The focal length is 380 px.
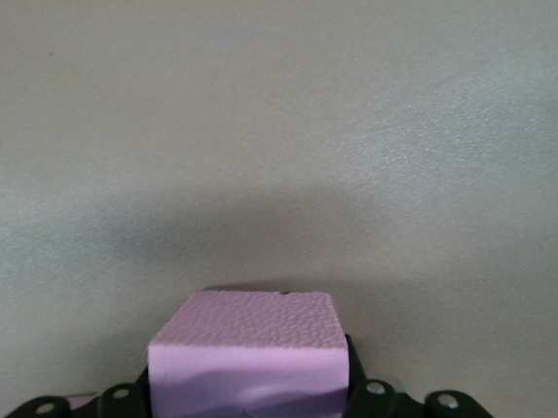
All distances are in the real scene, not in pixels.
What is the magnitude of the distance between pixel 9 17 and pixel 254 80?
11.8 cm

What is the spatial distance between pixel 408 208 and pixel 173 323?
107 millimetres

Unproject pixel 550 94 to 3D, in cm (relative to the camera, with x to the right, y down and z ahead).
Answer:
(11.5, -4.9, 15.7)

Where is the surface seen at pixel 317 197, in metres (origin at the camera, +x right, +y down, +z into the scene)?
(0.017, -0.005, 0.167)

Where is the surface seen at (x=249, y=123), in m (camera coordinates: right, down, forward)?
(-0.013, -0.038, 0.168)

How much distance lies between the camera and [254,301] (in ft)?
0.51

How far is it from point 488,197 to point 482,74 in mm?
53

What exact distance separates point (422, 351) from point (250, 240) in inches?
3.59

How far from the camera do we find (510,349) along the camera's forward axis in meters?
0.16

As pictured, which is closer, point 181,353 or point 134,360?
point 181,353

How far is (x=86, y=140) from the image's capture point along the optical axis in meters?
0.17

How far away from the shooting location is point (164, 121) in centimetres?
17.1

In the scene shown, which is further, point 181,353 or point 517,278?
point 517,278

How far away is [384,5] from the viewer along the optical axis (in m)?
0.16

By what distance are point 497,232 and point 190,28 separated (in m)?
0.16

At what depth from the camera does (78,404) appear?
17.4 centimetres

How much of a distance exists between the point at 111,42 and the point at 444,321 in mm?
195

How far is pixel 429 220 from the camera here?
6.44 inches

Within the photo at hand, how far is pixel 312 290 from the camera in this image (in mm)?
168

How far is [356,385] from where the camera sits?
0.12 meters
